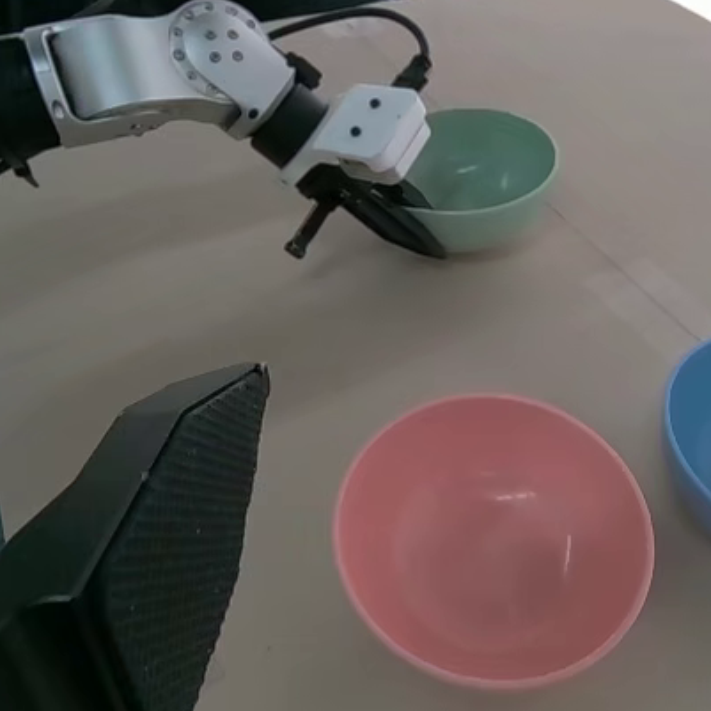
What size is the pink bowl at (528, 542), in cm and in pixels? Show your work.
Actual span ~ 12.7 cm
Edges: (334, 542), (653, 542)
Apparent span = 653 - 334 = 319 px
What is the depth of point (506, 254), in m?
0.483
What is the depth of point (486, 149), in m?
0.519
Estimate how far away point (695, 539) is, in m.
0.341
